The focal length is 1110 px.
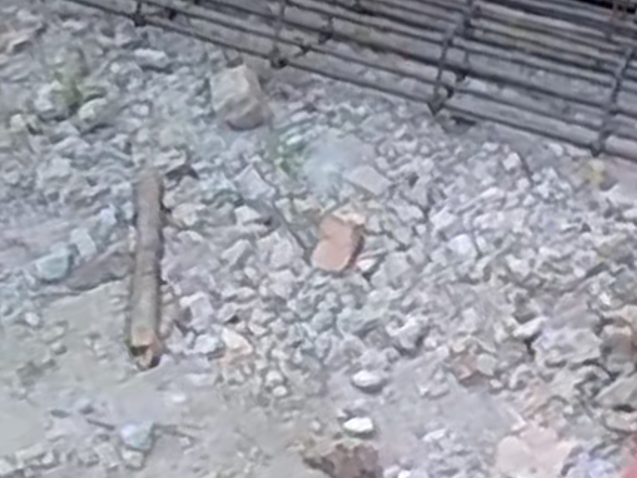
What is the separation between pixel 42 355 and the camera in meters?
0.886

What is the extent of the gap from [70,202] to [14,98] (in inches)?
7.28

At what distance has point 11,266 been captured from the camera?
0.967 meters

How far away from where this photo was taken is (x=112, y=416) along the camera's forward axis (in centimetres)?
84.1

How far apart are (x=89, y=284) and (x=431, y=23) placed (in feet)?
2.022

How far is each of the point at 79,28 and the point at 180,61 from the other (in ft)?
0.429

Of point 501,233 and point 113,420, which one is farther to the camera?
point 501,233

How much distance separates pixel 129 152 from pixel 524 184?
1.330ft

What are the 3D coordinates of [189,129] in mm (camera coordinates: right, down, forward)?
(-135, -114, 1161)

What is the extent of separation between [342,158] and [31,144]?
312mm

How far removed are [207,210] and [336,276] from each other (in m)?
0.150

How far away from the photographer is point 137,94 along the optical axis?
120.3 centimetres

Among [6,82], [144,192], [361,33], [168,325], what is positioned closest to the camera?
[168,325]

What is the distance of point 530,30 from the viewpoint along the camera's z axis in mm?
1325

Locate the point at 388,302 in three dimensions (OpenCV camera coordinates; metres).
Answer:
(0.061, 0.055, 0.986)

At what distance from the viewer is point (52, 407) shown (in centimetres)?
83.9

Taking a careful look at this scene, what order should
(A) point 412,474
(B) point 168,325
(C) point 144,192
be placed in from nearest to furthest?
(A) point 412,474, (B) point 168,325, (C) point 144,192

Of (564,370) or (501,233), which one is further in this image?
(501,233)

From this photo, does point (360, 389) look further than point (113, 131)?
No

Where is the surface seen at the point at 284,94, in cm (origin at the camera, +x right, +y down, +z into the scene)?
(-3.8, -16.0, 121.9)

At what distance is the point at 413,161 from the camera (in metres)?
1.141

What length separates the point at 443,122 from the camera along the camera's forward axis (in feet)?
3.940

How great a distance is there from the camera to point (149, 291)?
0.954m
